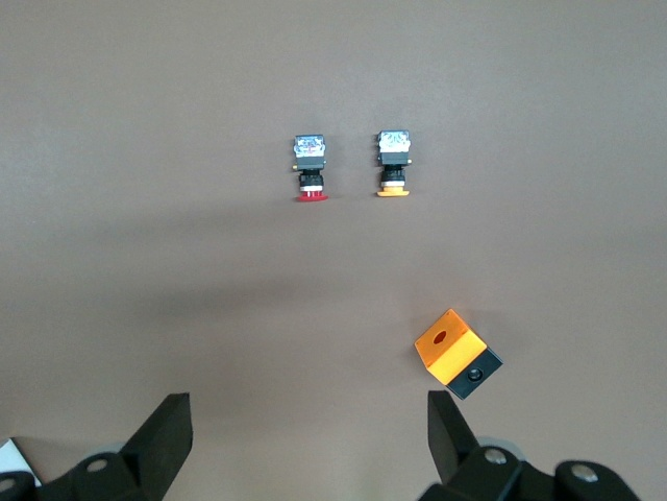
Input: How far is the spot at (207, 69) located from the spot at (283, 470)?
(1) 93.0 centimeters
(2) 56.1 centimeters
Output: 2
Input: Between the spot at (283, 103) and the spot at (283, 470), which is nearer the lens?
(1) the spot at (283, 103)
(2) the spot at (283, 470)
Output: 1
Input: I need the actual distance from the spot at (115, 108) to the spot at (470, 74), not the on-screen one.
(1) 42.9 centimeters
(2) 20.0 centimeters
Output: 1
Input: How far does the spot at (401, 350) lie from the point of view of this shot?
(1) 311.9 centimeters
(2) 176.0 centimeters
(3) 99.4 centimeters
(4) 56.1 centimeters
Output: 4
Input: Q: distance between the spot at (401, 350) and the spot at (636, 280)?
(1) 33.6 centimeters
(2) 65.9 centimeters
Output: 1
